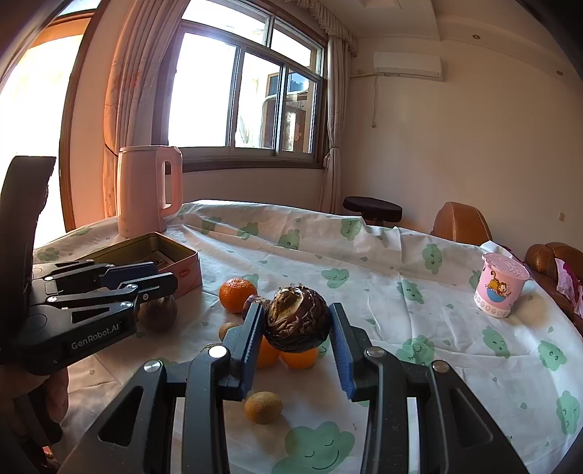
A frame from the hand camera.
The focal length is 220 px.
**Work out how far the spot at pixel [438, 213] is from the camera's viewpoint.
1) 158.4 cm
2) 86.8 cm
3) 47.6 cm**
1

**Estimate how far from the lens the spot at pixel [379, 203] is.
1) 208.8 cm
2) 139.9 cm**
1

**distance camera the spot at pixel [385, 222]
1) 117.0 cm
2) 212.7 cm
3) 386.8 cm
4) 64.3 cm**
2

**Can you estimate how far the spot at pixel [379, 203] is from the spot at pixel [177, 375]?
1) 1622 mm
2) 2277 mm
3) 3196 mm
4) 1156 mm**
2

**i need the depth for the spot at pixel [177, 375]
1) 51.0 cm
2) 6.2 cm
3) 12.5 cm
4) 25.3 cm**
2

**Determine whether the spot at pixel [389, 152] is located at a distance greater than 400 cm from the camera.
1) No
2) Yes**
1

